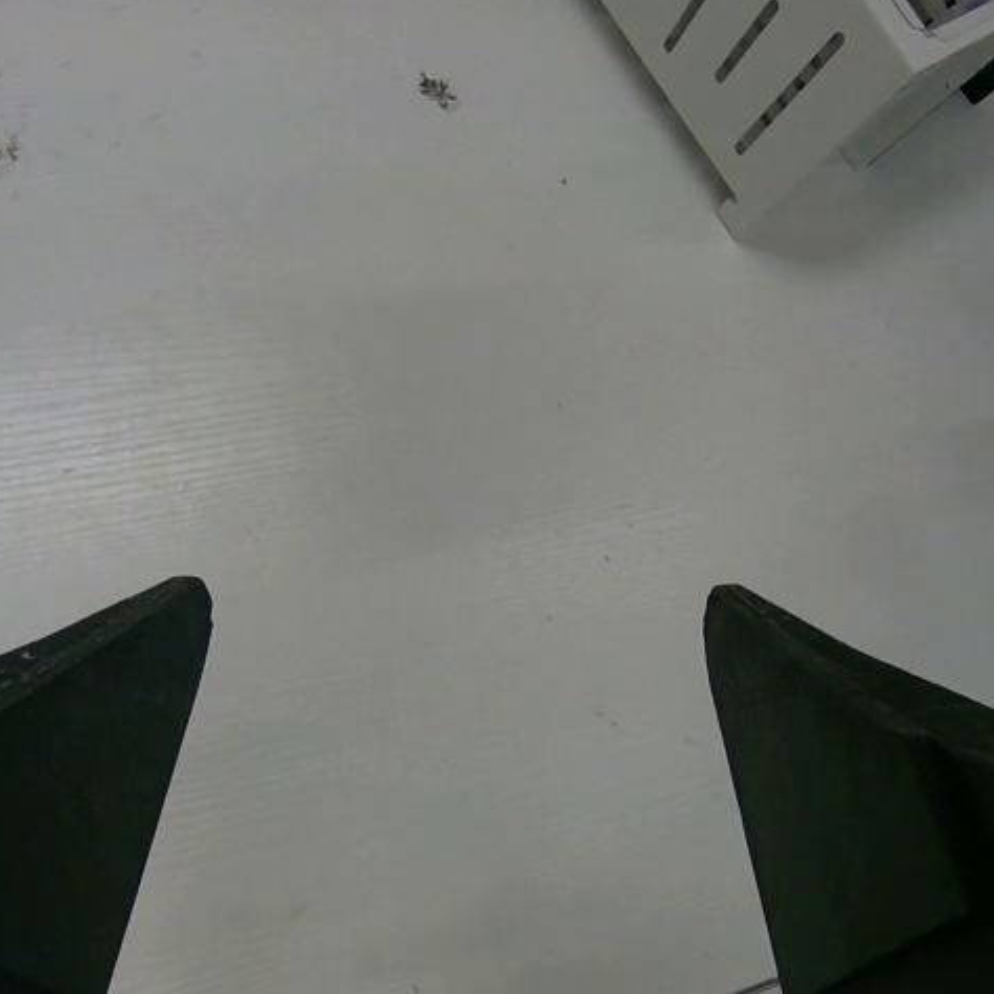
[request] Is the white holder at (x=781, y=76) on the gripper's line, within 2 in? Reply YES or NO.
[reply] NO.
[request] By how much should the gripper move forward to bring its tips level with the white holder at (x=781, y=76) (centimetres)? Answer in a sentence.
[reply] Measured along the approach axis, the fingertips are short of the white holder at (x=781, y=76) by 29.2 cm.
